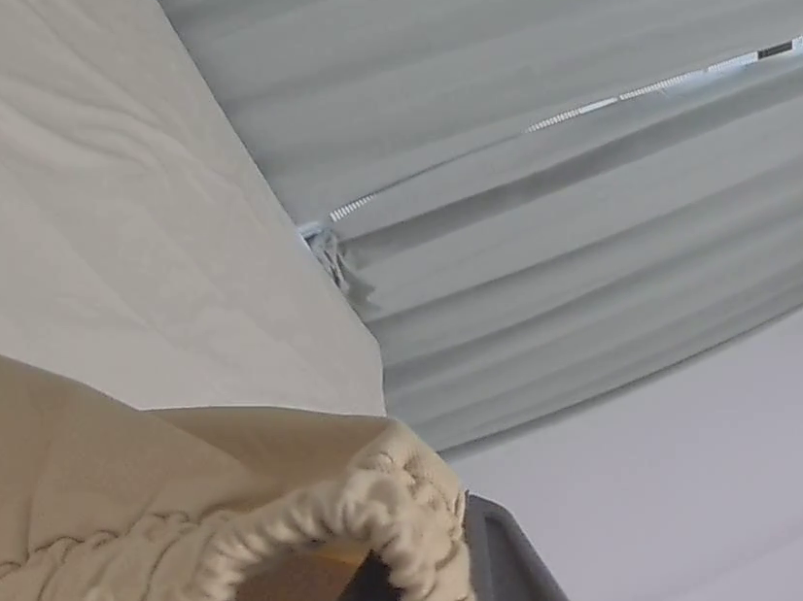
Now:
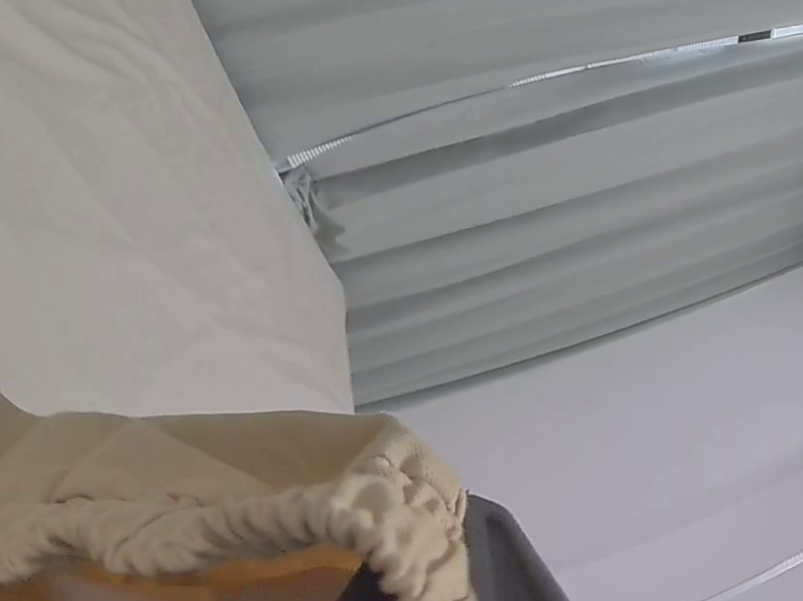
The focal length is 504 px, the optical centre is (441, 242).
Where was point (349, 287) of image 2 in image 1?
[385, 345]
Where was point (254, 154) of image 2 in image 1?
[275, 222]
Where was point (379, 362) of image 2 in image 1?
[422, 417]
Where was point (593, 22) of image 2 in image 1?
[604, 57]
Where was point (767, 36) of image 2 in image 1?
[787, 48]
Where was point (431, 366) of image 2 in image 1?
[477, 417]
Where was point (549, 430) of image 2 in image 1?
[604, 475]
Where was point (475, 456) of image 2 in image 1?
[529, 507]
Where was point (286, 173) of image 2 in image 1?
[311, 237]
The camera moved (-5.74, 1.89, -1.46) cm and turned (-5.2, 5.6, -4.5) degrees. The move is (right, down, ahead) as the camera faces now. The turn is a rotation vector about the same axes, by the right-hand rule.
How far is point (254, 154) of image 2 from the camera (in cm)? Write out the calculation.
In image 1: (275, 222)
Lens distortion: too large to triangulate
Depth by eye ≈ 116.2 cm
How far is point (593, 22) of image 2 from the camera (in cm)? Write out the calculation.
In image 1: (604, 57)
Lens distortion: too large to triangulate
Depth by eye ≈ 122.9 cm
